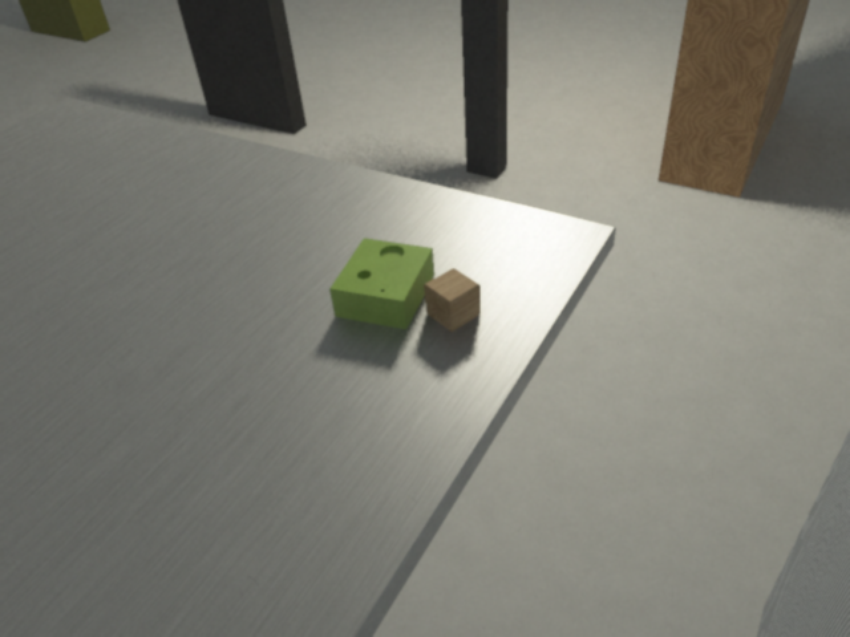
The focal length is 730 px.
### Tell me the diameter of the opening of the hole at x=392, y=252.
about 3 centimeters

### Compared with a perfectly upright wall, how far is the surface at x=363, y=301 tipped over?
about 1 deg

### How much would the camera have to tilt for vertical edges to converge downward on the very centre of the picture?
about 49 deg

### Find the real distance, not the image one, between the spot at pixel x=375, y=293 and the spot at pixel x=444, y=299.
about 7 centimeters

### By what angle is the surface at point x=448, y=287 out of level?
about 0 deg

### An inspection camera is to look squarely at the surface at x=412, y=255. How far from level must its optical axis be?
about 89 deg

